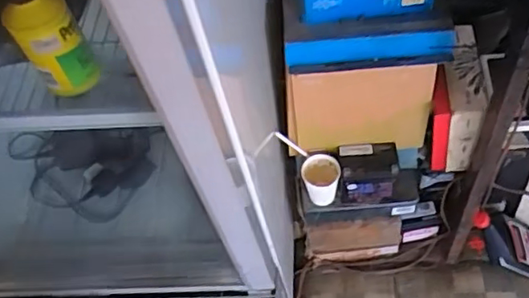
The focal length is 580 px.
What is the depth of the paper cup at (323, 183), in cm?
110.0
